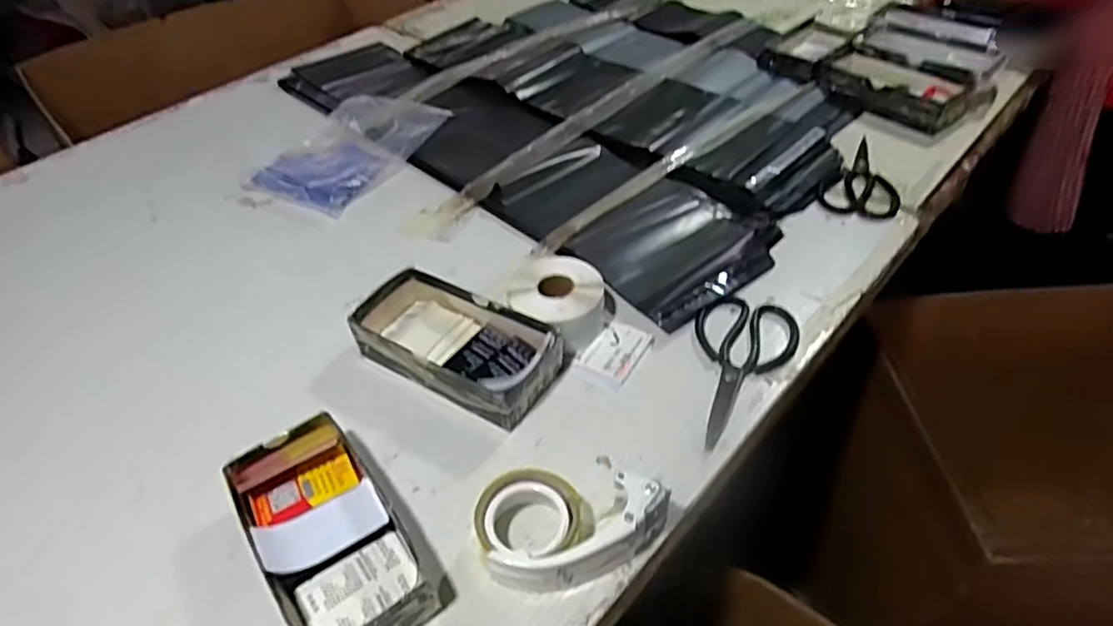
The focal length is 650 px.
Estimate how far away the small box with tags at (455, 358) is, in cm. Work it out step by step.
Edge pixels: (368, 295), (548, 389)
Physical size ≈ 22.5 cm
Size in the image = √((548 - 368)² + (389 - 295)²) = 203 px
Distance = focal length · physical size / size in the image = 650 · 22.5 / 203 = 72.0 cm
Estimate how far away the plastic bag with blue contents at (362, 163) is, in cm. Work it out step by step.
Edge pixels: (248, 186), (451, 113)
Physical size ≈ 35.3 cm
Size in the image = √((451 - 248)² + (186 - 113)²) = 216 px
Distance = focal length · physical size / size in the image = 650 · 35.3 / 216 = 106.2 cm
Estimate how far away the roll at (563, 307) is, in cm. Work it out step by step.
Edge pixels: (523, 266), (605, 325)
Physical size ≈ 11.6 cm
Size in the image = √((605 - 523)² + (325 - 266)²) = 101 px
Distance = focal length · physical size / size in the image = 650 · 11.6 / 101 = 74.7 cm
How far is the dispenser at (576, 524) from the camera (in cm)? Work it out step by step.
Edge pixels: (473, 521), (665, 526)
Physical size ≈ 16.2 cm
Size in the image = √((665 - 473)² + (526 - 521)²) = 192 px
Distance = focal length · physical size / size in the image = 650 · 16.2 / 192 = 54.8 cm
